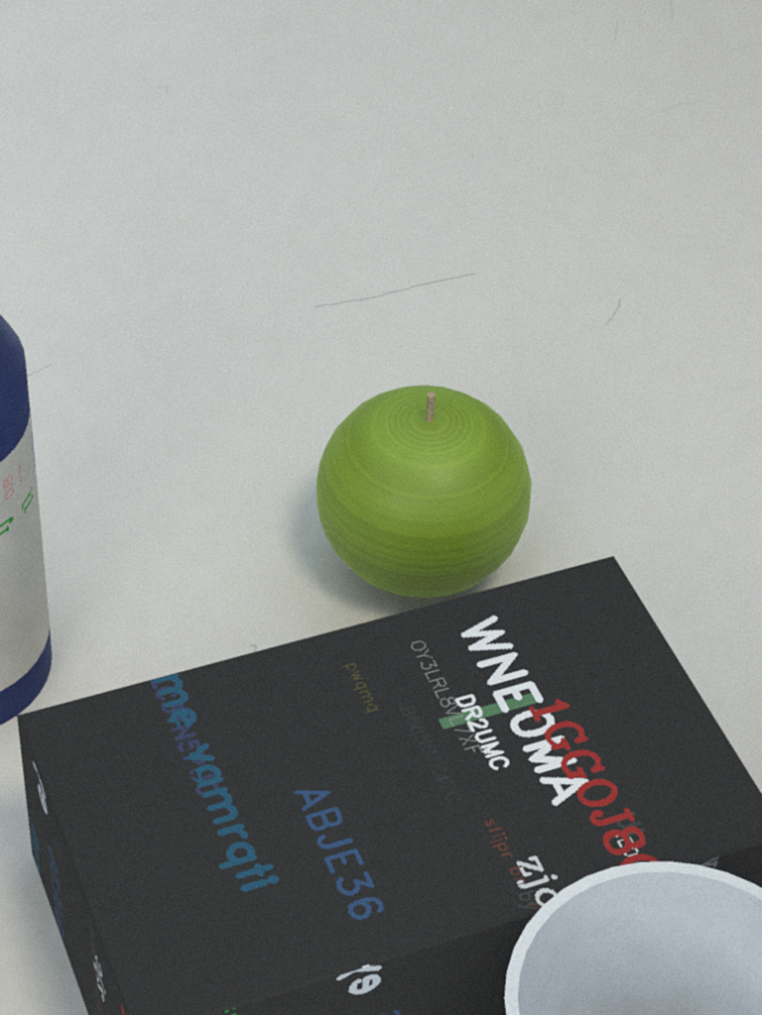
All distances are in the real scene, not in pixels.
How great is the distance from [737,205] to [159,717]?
366mm

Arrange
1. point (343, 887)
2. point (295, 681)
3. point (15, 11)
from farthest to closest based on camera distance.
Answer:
point (15, 11) > point (295, 681) > point (343, 887)

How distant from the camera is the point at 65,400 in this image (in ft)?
2.557

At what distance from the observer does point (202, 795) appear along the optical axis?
0.589 metres

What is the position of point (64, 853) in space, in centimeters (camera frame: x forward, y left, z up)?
(58.0, 7.9, -8.7)

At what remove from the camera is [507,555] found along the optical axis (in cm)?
70.8

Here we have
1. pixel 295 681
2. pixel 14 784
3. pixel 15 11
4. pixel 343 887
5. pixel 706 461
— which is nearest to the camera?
pixel 343 887

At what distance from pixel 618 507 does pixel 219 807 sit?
0.720ft

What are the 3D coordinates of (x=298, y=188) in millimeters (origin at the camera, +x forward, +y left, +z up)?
(864, 31, 119)

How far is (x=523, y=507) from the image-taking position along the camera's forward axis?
702 mm

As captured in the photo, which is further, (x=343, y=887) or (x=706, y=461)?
(x=706, y=461)

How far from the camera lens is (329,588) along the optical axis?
72.5 cm

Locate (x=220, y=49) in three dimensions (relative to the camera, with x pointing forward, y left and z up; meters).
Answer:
(0.924, 0.064, 0.183)

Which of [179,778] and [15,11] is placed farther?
[15,11]

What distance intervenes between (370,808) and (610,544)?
185 millimetres

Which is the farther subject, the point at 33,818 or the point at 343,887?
the point at 33,818

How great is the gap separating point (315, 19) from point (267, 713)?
418 mm

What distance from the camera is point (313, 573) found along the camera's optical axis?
0.729 metres

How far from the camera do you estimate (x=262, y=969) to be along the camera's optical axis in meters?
0.554

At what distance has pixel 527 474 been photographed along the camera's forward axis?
705 mm

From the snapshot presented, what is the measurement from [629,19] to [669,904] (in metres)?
0.488

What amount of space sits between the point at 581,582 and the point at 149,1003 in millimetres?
177

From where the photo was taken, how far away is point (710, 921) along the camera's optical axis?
0.567 meters
